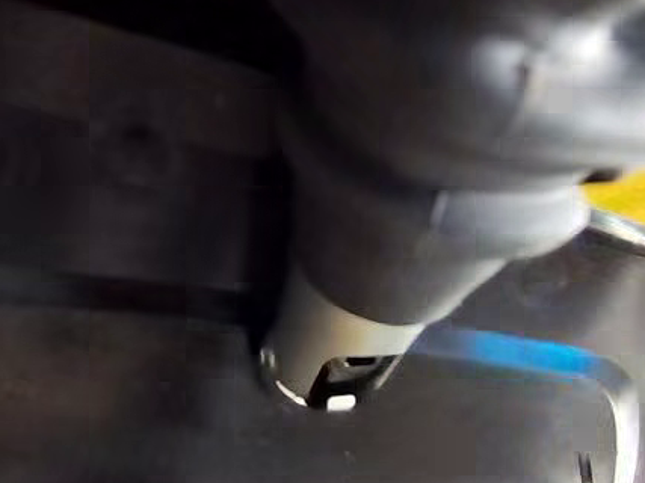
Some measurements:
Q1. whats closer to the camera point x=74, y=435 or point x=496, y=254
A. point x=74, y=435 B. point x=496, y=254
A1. B

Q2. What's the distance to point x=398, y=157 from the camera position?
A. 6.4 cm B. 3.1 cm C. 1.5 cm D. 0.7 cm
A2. A

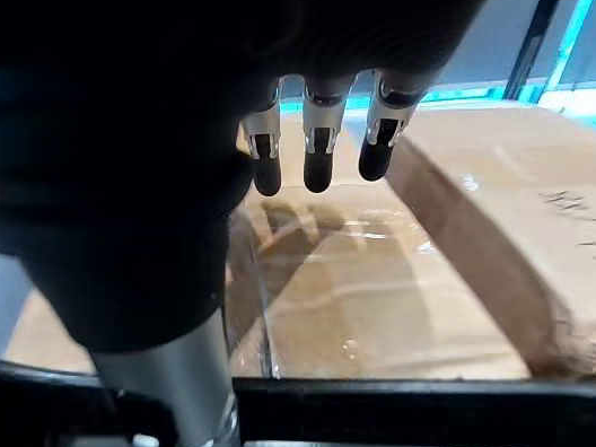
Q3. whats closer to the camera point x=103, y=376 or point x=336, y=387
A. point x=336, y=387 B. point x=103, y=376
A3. B

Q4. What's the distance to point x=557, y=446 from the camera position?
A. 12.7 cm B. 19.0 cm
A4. A

